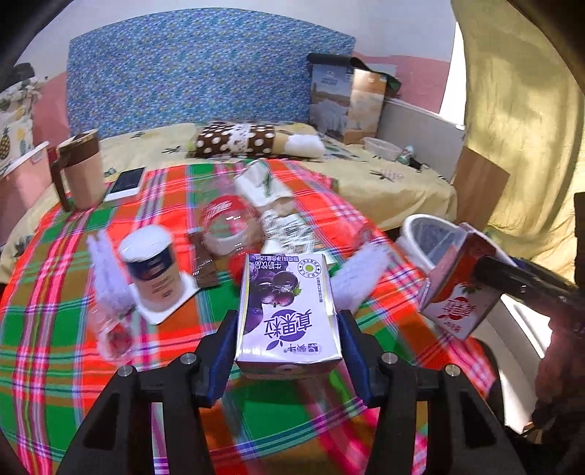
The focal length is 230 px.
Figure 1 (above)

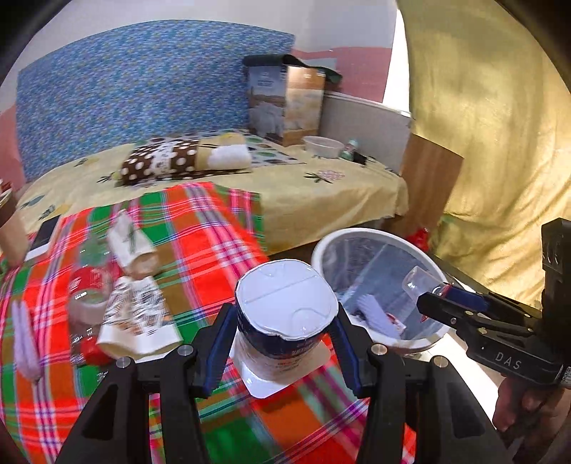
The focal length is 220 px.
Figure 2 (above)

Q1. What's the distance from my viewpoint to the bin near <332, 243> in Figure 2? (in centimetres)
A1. 35.1

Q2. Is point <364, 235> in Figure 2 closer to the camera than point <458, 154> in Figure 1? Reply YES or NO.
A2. YES

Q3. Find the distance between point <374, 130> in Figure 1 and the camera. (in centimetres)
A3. 123.5

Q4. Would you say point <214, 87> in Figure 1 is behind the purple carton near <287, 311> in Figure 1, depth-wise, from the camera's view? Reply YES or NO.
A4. YES

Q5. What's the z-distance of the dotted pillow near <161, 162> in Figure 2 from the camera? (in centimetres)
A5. 60.6

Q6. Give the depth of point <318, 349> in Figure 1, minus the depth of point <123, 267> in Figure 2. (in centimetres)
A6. -10.9

